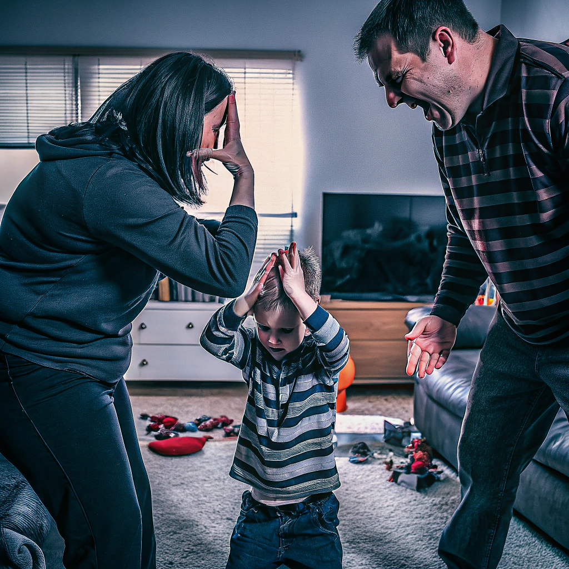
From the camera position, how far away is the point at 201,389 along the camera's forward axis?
11.7 ft

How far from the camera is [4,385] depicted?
0.93m

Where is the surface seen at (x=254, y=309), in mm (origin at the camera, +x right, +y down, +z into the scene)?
(-80, 68, 1435)

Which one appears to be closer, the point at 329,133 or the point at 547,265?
the point at 547,265

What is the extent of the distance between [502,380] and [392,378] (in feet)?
7.66

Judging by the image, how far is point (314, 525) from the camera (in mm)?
1348

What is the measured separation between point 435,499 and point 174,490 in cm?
100

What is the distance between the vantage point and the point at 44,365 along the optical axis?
3.08 ft

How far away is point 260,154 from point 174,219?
2976 millimetres

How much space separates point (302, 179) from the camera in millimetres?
3906

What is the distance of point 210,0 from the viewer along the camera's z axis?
377 centimetres

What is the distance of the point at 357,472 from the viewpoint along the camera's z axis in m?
2.27

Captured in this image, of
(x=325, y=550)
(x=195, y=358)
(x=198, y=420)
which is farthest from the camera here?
(x=195, y=358)

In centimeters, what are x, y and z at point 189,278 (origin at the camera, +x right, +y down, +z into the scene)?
(-17, -1, 96)

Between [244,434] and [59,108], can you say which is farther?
[59,108]

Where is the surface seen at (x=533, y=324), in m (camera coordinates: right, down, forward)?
(0.51, 0.08, 1.09)

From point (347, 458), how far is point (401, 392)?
49.6 inches

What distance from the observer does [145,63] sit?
151 inches

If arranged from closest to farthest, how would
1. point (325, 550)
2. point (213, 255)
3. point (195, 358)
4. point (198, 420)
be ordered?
1. point (213, 255)
2. point (325, 550)
3. point (198, 420)
4. point (195, 358)

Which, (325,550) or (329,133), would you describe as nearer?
(325,550)

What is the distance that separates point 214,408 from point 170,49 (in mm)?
2529

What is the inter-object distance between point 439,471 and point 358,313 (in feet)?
4.46

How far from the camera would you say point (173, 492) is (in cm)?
208
